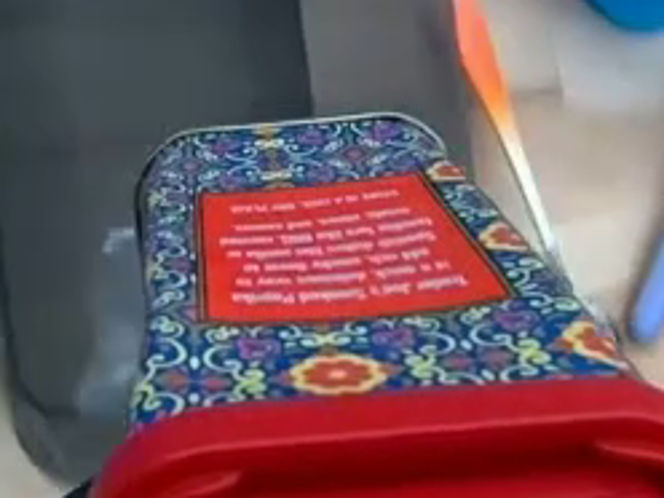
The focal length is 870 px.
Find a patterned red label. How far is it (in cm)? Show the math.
Pixel: (341, 279)
Edges: (202, 265), (466, 237)
Apparent span = √((466 - 202)² + (265 - 237)²) = 265 px
Real span ≈ 2.6 cm
Depth = focal length · real span / apparent span = 870 · 2.6 / 265 = 8.5 cm
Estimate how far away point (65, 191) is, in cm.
28.6
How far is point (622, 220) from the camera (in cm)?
38.1
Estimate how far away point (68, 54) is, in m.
0.29
